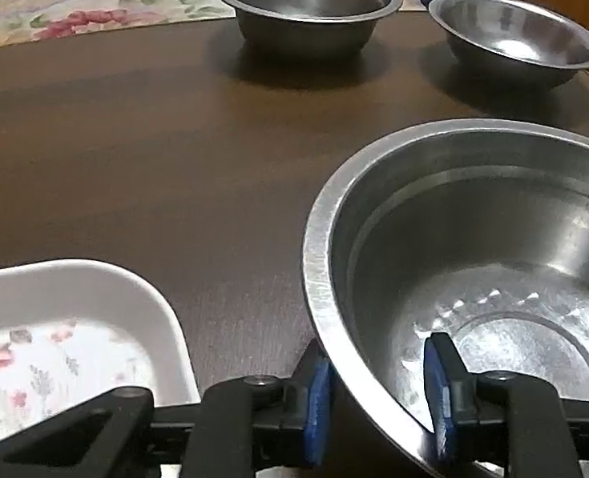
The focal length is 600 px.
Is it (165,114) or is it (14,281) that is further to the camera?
(165,114)

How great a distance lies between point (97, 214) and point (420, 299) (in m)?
0.149

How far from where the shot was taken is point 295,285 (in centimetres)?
24.2

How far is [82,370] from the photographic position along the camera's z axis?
19.0cm

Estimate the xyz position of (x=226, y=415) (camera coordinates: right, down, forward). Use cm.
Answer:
(-1.1, 2.8, 9.3)

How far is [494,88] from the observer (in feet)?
1.306

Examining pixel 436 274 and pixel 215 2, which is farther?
pixel 215 2

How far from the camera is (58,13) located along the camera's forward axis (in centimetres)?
113.3

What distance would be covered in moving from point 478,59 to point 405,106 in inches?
2.69

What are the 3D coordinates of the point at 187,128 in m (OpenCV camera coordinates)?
(-0.060, -0.060, 0.326)

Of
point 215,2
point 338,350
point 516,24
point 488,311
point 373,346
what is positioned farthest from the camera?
point 215,2

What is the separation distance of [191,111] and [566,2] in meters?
1.610

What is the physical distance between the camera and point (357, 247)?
0.197 meters

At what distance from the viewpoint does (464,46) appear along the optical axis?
37.3 centimetres

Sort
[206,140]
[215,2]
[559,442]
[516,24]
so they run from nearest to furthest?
[559,442] → [206,140] → [516,24] → [215,2]

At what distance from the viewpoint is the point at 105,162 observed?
29.7 cm

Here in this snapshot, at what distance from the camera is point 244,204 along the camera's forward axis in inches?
11.00

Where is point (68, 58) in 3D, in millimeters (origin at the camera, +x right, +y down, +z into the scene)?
(-162, -123, 388)

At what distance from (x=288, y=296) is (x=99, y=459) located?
162 millimetres

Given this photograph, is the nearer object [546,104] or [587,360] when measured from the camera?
[587,360]

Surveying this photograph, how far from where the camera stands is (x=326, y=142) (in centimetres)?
32.4

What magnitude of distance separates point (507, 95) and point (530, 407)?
34.6 centimetres

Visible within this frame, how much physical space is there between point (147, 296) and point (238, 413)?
0.106m
